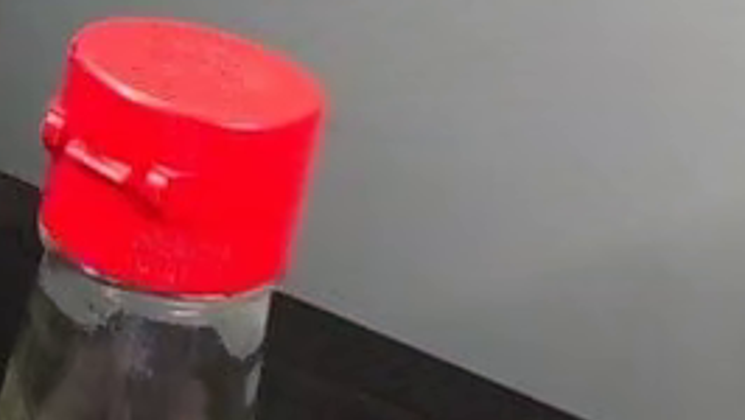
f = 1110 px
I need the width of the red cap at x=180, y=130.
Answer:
2.8 centimetres
